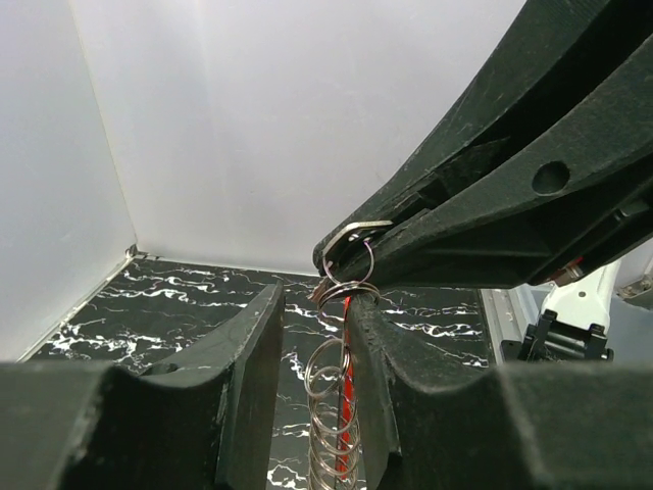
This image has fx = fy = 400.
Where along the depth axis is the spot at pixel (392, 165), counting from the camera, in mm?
686 millimeters.
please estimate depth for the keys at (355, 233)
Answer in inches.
5.3 inches.
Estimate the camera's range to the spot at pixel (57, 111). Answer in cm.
67.1 centimeters.
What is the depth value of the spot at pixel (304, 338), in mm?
644 millimeters.
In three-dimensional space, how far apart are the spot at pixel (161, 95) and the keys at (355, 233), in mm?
699 millimeters.
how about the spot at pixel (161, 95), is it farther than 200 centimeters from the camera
Nope.
